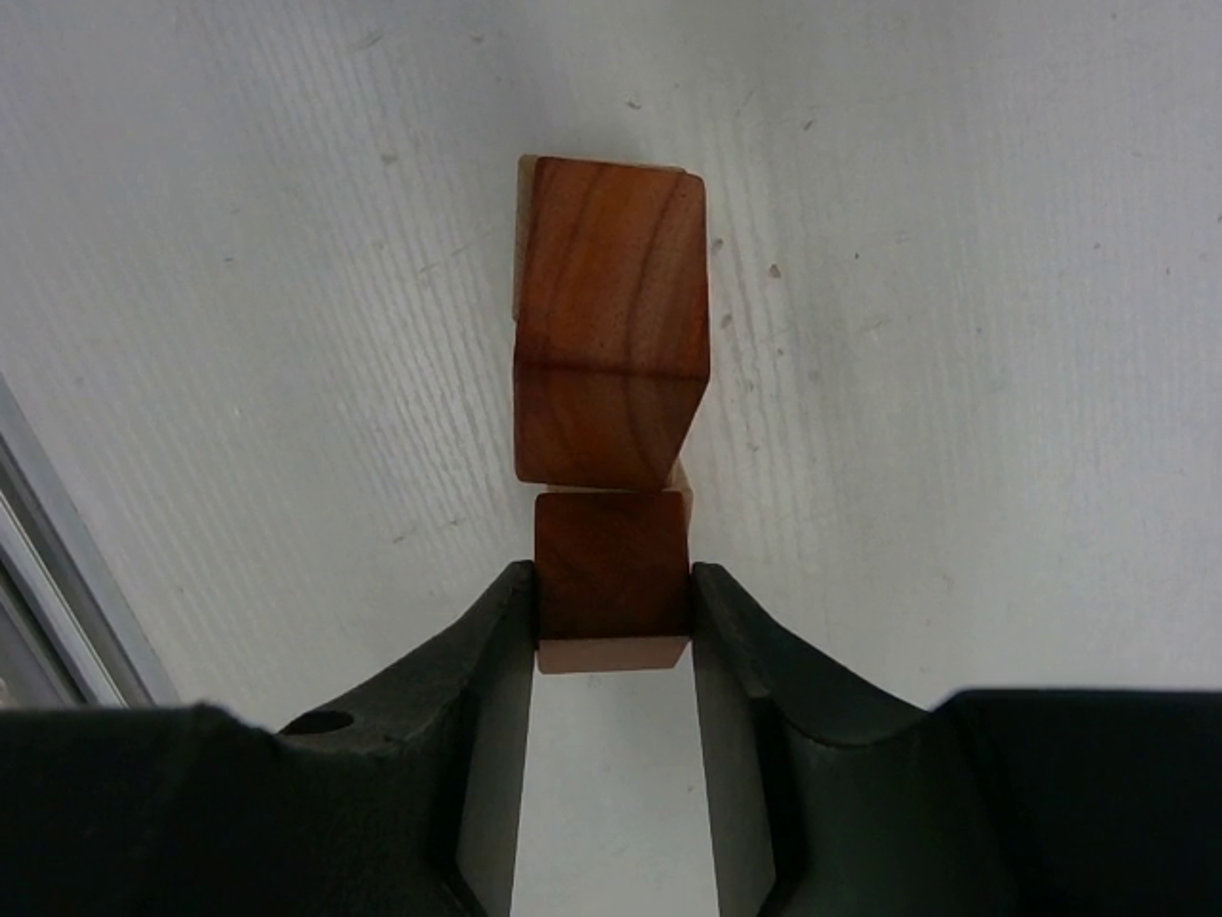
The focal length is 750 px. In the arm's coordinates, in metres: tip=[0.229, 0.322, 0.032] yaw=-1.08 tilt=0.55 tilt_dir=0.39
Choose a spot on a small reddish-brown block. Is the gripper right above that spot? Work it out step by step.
Small reddish-brown block: pixel (611, 554)
Going straight down, the gripper lands at: (619, 560)
Error right in the image: about -0.001 m
Error up in the image: about 0.000 m
Image right, in the arm's axes = (cos(yaw), sin(yaw)) = (cos(-1.08), sin(-1.08)) = (0.471, -0.882)
Image up, in the arm's axes = (-sin(yaw), cos(yaw)) = (0.882, 0.471)
Move = error right * image right + error up * image up = -0.001 * (0.471, -0.882) + 0.000 * (0.882, 0.471) = (0.000, 0.001) m
New position = tip + move = (0.229, 0.322) + (0.000, 0.001) = (0.229, 0.323) m
Length of the move = sqrt(0.000^2 + 0.001^2) = 0.001 m
Lined up (within 0.02 m)? 0.001 < 0.02, so yes
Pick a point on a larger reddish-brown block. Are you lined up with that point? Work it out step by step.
Larger reddish-brown block: pixel (611, 325)
Going straight down, the gripper lands at: (619, 560)
Error right in the image: about -0.001 m
Error up in the image: about 0.048 m
Image right, in the arm's axes = (cos(yaw), sin(yaw)) = (cos(-1.08), sin(-1.08)) = (0.471, -0.882)
Image up, in the arm's axes = (-sin(yaw), cos(yaw)) = (0.882, 0.471)
Move = error right * image right + error up * image up = -0.001 * (0.471, -0.882) + 0.048 * (0.882, 0.471) = (0.042, 0.023) m
New position = tip + move = (0.229, 0.322) + (0.042, 0.023) = (0.271, 0.345) m
Length of the move = sqrt(0.042^2 + 0.023^2) = 0.048 m
Lined up (within 0.02 m)? 0.048 >= 0.02, so no
